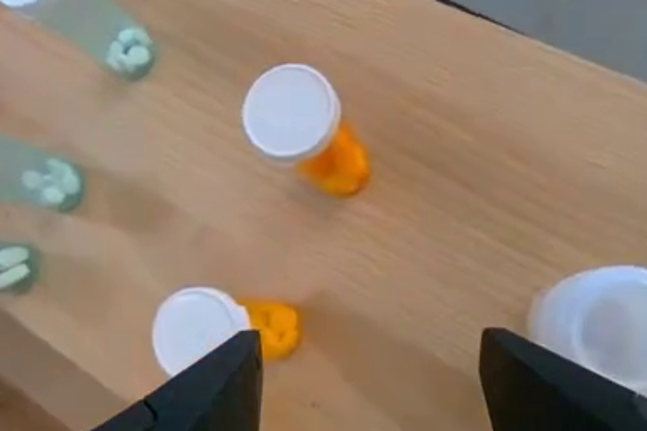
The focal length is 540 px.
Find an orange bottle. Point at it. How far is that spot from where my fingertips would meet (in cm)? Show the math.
Where the fingertips would meet: at (379, 349), depth ≈ 10.9 cm
Orange bottle: at (296, 129), depth ≈ 14.4 cm
Forward = object depth − fingertip depth = 14.4 − 10.9 = 3.5 cm
Right of the fingertips ≈ -1.9 cm
Down from the fingertips ≈ -5.3 cm
Straight-line distance = √(forward² + right² + down²) = √(3.5² + (-1.9)² + (-5.3)²) = 6.6 cm
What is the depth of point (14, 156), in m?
0.202
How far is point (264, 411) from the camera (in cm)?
20.3
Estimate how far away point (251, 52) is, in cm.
22.2
